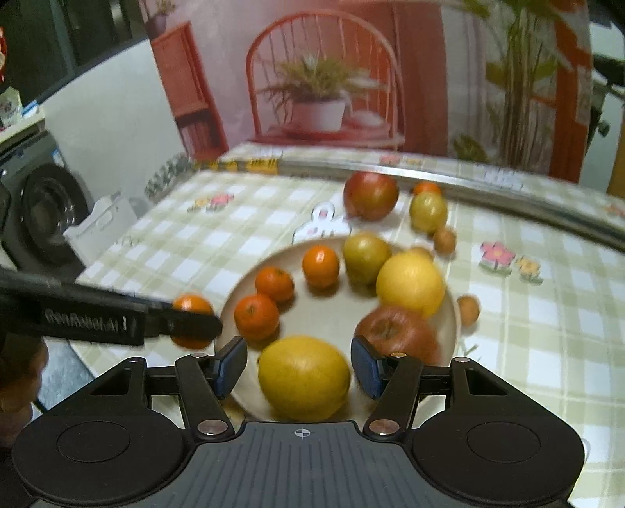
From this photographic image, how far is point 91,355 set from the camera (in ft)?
0.889

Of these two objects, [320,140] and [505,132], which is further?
[320,140]

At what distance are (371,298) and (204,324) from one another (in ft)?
0.496

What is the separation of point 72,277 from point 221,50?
1114mm

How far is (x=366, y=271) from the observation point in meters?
0.251

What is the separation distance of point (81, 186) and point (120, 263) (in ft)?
4.191

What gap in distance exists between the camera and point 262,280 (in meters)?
0.261

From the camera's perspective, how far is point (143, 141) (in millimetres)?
1172

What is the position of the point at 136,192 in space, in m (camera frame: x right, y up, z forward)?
(-0.850, 0.422, 1.303)

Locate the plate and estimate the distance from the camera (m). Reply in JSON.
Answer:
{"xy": [449, 313], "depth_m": 0.209}

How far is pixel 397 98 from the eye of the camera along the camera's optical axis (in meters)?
0.580

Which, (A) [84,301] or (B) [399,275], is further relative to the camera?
(B) [399,275]

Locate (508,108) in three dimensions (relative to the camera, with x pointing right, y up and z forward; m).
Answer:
(0.473, 0.378, 0.461)

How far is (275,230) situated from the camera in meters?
0.373

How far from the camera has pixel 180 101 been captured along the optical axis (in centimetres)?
77.5

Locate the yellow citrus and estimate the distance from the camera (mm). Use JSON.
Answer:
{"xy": [304, 377], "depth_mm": 130}

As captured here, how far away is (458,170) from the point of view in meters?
0.418

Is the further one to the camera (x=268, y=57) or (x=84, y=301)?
(x=268, y=57)

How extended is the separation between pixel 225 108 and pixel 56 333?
857 millimetres
